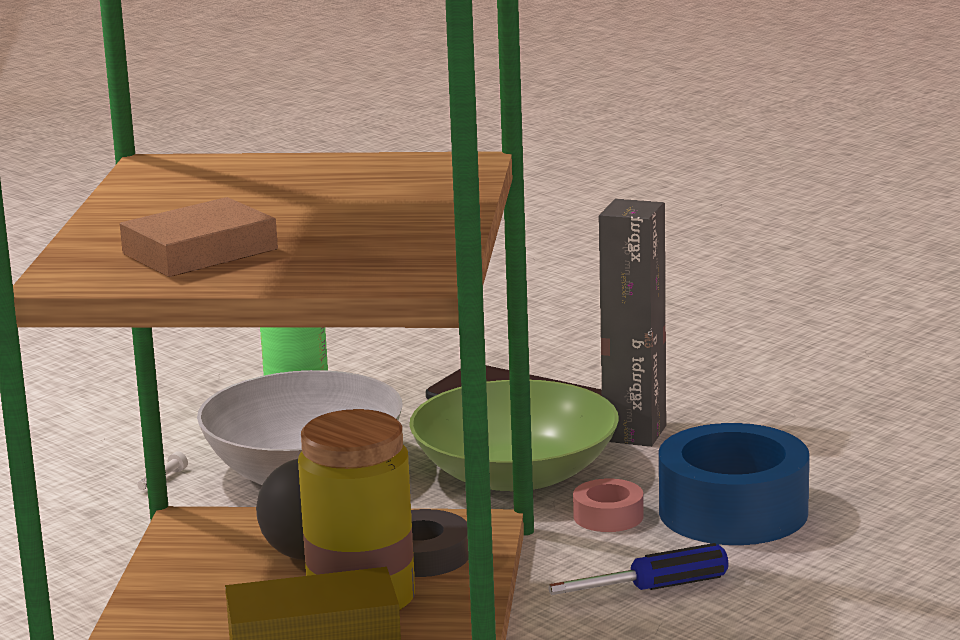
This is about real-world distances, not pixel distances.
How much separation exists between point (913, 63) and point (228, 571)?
1.586 metres

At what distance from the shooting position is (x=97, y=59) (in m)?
3.029

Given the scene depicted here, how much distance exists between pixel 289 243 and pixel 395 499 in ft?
0.640

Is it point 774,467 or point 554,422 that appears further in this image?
point 554,422

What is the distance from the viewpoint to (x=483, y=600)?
1.307 meters

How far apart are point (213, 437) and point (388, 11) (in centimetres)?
166.6

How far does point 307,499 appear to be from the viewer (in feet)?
4.728

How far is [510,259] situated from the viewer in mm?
1540

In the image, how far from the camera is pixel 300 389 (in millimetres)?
1785

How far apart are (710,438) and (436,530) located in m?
0.233

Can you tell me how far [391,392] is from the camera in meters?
1.741

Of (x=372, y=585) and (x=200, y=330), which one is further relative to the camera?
(x=200, y=330)

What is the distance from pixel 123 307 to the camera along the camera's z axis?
126.9 cm

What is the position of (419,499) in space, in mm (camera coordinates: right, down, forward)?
(-46, 136, 1678)

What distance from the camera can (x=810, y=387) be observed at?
73.07 inches

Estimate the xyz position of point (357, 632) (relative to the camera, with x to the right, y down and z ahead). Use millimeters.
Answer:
(-77, 196, 1392)

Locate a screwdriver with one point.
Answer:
(659, 570)
